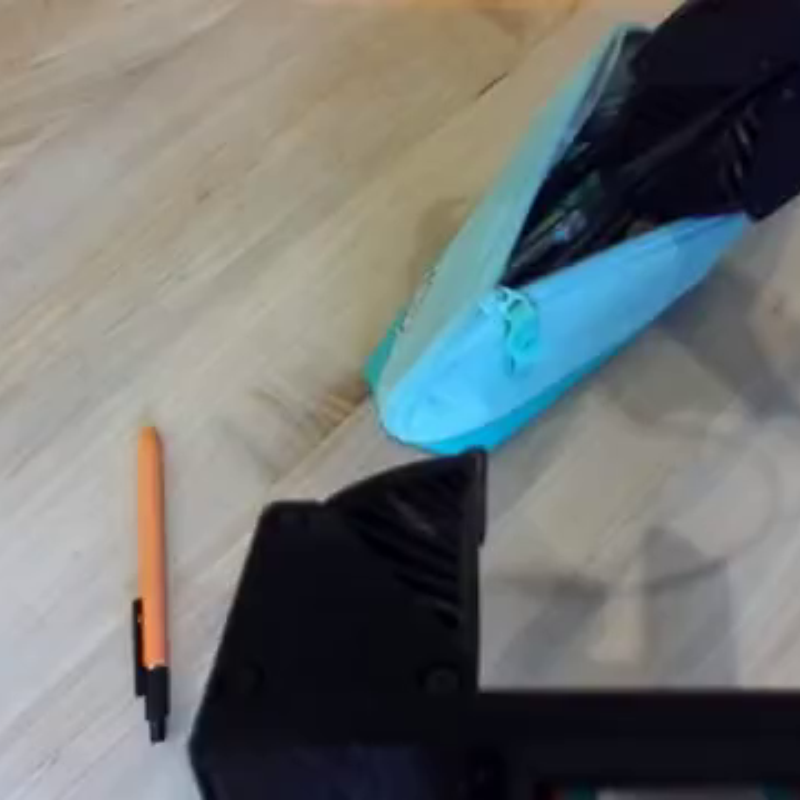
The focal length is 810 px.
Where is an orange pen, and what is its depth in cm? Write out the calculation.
Pixel: (150, 565)
Opposite edges: (146, 427), (153, 740)
Size in the image = sqrt((153 - 146)^2 + (740 - 427)^2) = 313 px
Physical size: about 14.6 cm
Depth = focal length * physical size / size in the image = 810 * 14.6 / 313 = 37.8 cm
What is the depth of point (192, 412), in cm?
41.1
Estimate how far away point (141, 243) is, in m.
0.432
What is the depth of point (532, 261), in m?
0.362
